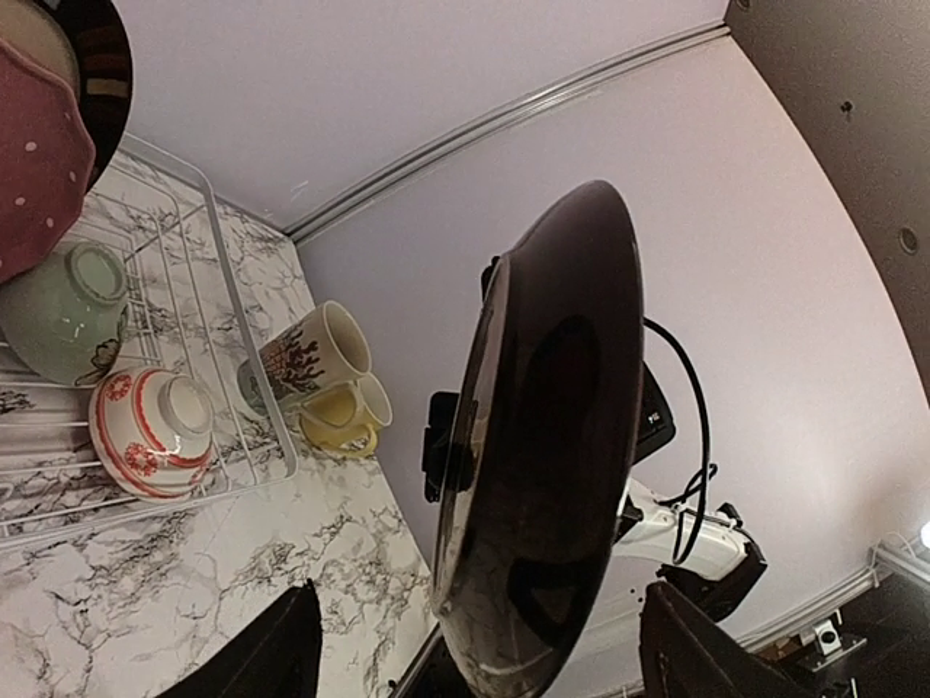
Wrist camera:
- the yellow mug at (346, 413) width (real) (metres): 0.118
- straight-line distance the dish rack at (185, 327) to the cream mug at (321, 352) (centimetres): 15.8
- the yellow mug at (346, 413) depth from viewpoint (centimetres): 52.7
